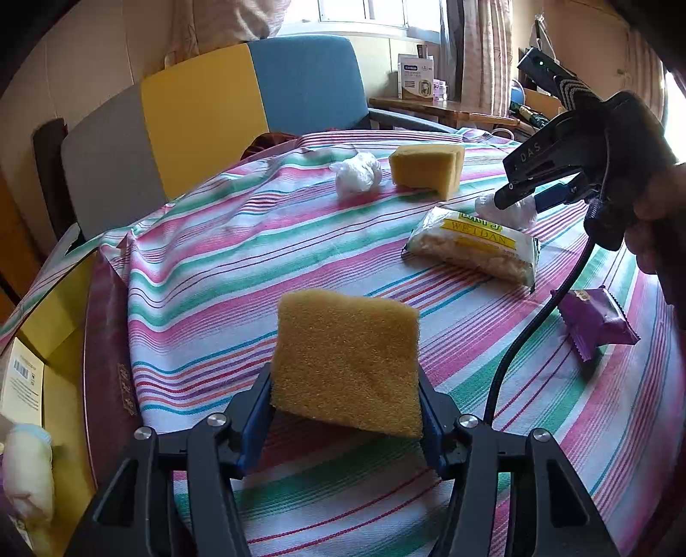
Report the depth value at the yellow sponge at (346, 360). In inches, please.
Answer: 3.7 inches.
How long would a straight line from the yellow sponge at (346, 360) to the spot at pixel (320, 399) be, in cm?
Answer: 1.7 centimetres.
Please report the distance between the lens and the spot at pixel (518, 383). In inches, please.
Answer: 4.4 inches.
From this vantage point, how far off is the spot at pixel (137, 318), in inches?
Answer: 5.8 inches.
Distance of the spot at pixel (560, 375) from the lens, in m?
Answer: 0.109 metres.
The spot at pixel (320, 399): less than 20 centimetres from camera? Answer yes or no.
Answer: Yes.
